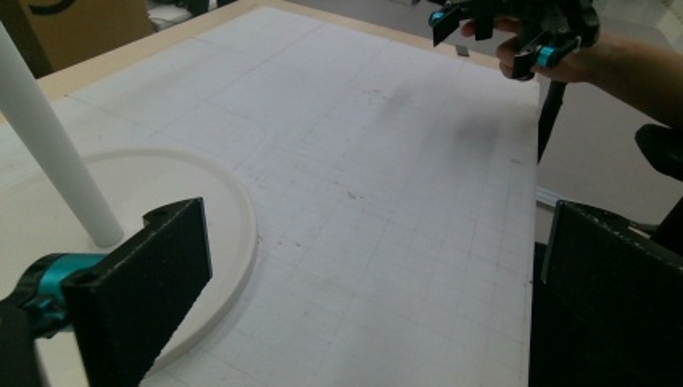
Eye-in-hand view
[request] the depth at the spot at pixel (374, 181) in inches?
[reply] About 13.3 inches.
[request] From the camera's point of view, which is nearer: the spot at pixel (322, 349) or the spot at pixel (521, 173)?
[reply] The spot at pixel (322, 349).
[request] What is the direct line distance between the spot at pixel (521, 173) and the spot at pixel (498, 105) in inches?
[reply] About 5.7 inches.
